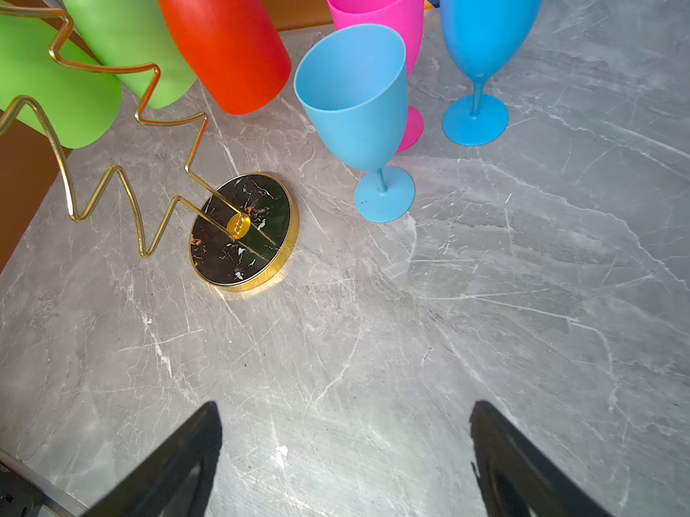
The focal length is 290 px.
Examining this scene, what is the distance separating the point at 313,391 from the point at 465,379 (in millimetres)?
151

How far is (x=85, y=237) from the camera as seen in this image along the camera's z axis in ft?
1.646

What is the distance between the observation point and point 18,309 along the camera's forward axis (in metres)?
0.490

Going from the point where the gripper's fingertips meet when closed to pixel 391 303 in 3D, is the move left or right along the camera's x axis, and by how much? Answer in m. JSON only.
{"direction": "right", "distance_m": 0.050}

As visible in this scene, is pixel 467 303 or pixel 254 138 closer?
pixel 467 303

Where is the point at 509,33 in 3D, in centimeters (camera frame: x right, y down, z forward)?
(13.2, -17.0, 22.9)

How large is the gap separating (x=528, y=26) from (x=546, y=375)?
275 mm

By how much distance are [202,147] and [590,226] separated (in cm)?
54.8

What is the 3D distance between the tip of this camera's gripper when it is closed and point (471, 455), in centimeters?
22.0

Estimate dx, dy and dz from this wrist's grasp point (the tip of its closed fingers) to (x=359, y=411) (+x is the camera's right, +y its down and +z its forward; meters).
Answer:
(0.015, 0.092, 0.193)

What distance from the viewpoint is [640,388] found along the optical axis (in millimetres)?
235

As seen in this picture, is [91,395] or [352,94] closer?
[352,94]

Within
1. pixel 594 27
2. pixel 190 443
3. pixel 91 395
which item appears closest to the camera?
pixel 190 443

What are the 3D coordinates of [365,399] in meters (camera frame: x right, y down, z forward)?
(0.020, 0.130, 0.291)

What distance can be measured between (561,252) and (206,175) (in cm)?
48.6

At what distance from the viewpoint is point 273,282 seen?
0.363 meters

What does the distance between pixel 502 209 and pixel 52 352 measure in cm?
64.1

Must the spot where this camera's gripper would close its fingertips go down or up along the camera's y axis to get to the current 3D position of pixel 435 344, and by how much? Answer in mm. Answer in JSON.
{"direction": "down", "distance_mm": 31}

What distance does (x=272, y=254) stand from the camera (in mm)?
352

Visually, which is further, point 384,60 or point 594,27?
point 594,27

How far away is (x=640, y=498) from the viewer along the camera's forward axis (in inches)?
8.53

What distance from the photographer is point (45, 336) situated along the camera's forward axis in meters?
0.450

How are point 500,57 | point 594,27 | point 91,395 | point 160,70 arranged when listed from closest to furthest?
1. point 500,57
2. point 160,70
3. point 594,27
4. point 91,395

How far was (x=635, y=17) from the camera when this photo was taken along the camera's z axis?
0.338 m

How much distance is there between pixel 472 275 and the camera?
298 mm

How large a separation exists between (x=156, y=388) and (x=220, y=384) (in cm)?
9.2

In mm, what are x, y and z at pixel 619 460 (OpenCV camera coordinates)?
(210, 144, 226)
